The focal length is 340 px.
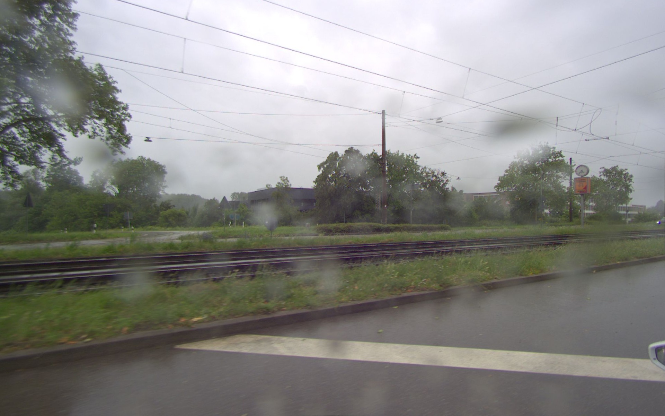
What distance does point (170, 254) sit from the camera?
1062 centimetres

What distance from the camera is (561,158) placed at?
56.5m

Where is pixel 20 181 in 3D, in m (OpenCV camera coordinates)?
(-24.25, -2.17, 26.32)

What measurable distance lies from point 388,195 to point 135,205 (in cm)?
5766

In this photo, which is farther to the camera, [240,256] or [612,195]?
[612,195]

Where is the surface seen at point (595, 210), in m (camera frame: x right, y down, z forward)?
(50.46, 0.06, 66.06)

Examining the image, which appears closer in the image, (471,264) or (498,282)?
(498,282)

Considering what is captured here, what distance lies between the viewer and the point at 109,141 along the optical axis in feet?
84.5

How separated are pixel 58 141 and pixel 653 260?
34869mm

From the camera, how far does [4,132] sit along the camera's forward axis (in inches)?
873

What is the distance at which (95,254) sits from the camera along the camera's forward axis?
1019 centimetres

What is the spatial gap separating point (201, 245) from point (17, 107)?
23.3m

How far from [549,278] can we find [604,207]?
78.4 metres

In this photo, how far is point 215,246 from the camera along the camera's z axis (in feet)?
40.1

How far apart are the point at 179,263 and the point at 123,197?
79.8 metres

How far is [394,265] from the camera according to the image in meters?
7.23

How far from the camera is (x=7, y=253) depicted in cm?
945

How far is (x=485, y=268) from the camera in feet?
24.5

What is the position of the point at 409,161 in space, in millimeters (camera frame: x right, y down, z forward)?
(11297, -7128, 51931)

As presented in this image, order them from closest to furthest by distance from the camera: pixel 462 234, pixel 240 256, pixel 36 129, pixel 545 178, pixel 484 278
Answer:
pixel 484 278
pixel 240 256
pixel 462 234
pixel 36 129
pixel 545 178

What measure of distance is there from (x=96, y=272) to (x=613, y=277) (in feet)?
44.8

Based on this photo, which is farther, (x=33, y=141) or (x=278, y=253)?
(x=33, y=141)

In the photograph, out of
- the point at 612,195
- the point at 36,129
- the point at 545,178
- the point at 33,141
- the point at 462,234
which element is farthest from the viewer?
the point at 612,195
